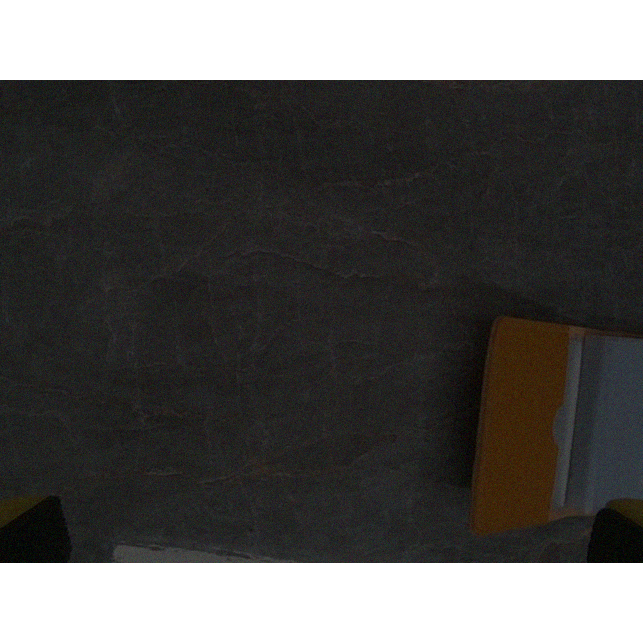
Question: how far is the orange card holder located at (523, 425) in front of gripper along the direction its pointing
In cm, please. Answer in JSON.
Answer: {"result_cm": 14.8}

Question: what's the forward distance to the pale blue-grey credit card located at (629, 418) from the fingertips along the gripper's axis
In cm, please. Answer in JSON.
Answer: {"result_cm": 17.1}

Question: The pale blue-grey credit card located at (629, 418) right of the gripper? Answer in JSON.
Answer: {"result": true}

